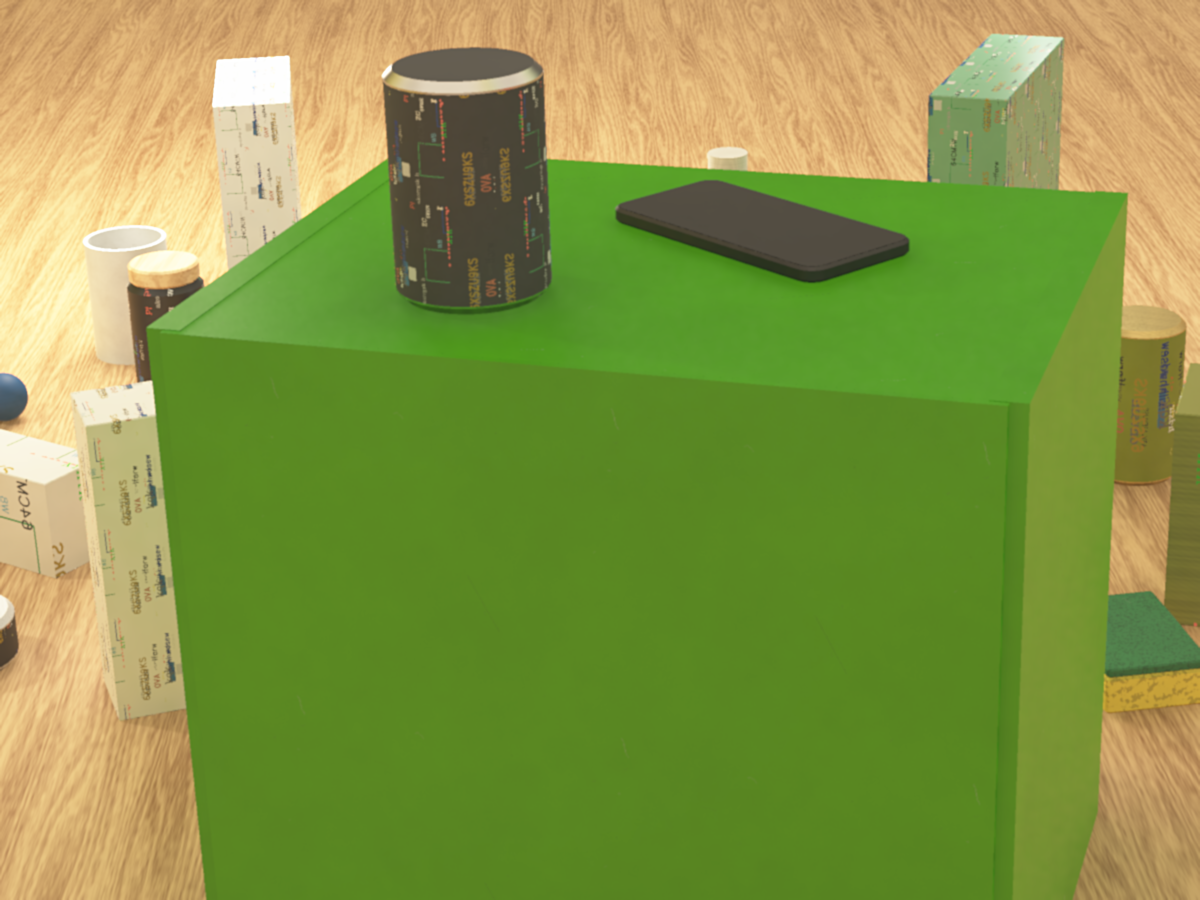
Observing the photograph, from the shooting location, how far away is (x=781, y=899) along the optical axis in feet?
3.889

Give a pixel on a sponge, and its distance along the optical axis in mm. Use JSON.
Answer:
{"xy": [1147, 656], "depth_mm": 1580}

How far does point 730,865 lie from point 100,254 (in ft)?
3.804

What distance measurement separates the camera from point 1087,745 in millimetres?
1387

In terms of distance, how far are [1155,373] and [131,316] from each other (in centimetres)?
83.5

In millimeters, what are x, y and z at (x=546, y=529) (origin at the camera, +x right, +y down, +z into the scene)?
(-24, 36, 1151)

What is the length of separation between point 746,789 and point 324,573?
220 mm

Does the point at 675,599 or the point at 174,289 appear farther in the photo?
the point at 174,289

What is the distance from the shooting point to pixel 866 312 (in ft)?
3.845

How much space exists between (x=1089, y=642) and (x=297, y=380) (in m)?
0.457

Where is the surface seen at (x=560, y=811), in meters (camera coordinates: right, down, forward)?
(-0.019, 0.170, 1.206)

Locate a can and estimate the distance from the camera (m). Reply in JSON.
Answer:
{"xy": [468, 179], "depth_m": 1.158}

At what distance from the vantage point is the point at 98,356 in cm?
222.6

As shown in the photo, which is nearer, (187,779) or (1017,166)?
(187,779)

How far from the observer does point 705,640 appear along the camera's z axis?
1.146 metres

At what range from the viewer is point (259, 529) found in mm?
1200

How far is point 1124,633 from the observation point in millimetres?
1610

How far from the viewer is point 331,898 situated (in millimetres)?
1269

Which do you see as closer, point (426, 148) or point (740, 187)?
point (426, 148)
